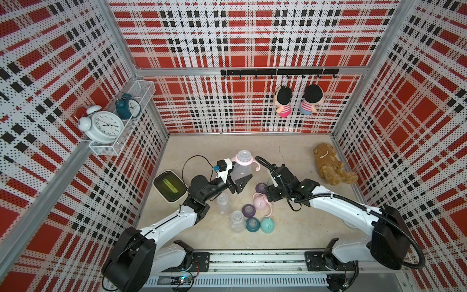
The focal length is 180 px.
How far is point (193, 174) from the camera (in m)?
1.04
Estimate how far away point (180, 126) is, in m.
1.24
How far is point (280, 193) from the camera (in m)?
0.71
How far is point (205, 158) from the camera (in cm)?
60.5
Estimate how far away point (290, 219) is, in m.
0.87
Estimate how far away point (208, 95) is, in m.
1.05
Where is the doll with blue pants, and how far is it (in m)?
(313, 94), 0.937 m
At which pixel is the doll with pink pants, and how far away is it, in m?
(282, 97), 0.965 m
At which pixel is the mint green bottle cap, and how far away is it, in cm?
(267, 225), 80.7 cm
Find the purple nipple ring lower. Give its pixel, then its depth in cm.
(248, 210), 87.5 cm
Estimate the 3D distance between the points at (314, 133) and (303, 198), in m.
0.81
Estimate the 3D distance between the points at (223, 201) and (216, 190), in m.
0.15
